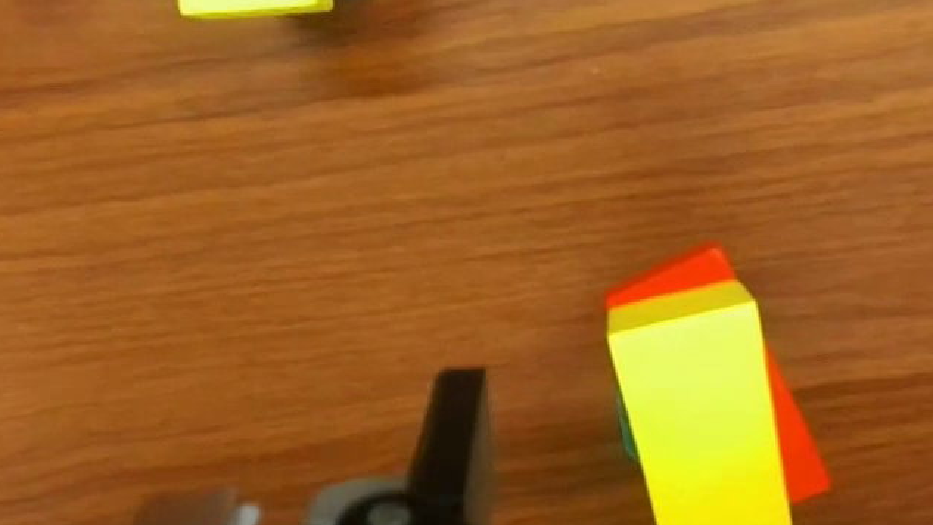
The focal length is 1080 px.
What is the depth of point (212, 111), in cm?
30.4
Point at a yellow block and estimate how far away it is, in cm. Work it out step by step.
Location: (706, 428)
Endpoints: (635, 436), (772, 408)
Span in pixels = sqrt((772 - 635)^2 + (436 - 408)^2) = 140 px
Physical span ≈ 3.1 cm
Depth = focal length * physical span / span in pixels = 1080 * 3.1 / 140 = 23.9 cm
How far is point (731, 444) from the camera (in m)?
0.24
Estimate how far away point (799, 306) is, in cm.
31.3
